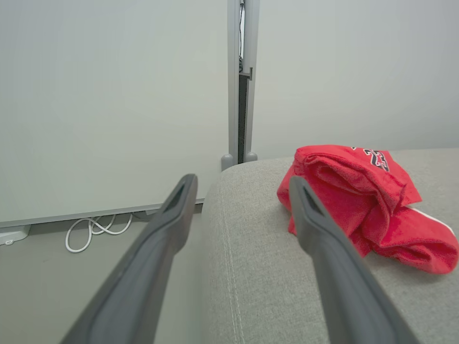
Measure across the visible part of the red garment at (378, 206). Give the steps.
Real span ≈ 18.2 cm
Edges: (295, 154), (458, 256)
Apparent span = √((458 - 295)² + (256 - 154)²) = 192 px
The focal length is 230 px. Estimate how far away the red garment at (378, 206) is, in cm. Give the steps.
Depth = focal length · real span / apparent span = 230 · 18.2 / 192 = 21.8 cm
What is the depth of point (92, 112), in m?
0.602
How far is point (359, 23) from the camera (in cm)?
63.0
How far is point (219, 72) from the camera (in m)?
0.627
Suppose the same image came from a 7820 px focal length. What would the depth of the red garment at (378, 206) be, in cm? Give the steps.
Depth = focal length · real span / apparent span = 7820 · 18.2 / 192 = 741.3 cm
